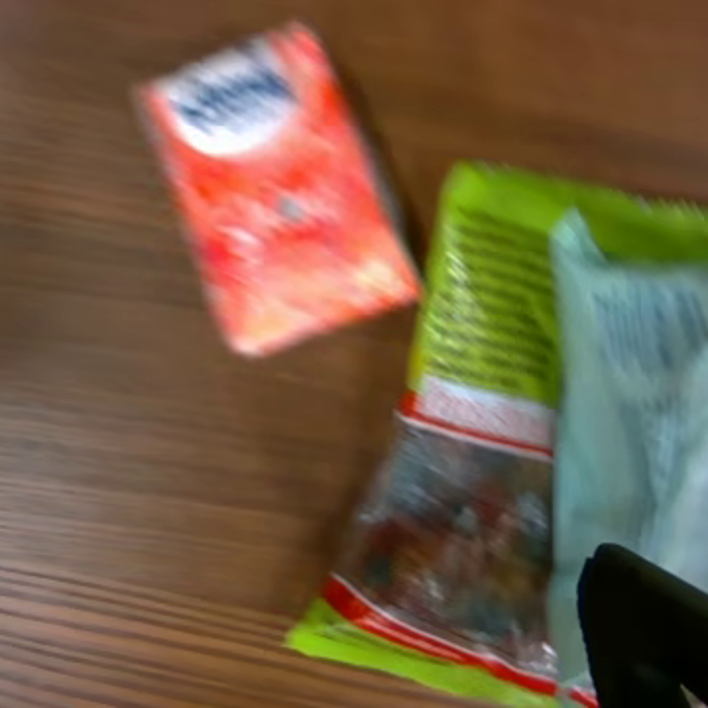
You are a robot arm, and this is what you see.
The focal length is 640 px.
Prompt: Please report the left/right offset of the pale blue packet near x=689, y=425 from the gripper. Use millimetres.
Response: 107 to the right

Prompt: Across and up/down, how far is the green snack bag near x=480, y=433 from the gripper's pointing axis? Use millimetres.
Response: 64 to the right / 30 down

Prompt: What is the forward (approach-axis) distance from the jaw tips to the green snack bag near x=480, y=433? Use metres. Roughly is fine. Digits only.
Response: 0.09

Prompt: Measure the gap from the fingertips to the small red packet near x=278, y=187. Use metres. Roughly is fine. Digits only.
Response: 0.10

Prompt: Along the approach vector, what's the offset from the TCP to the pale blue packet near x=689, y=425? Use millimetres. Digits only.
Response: 65

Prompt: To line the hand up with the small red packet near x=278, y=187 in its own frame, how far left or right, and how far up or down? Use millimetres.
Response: 4 to the right / 39 up

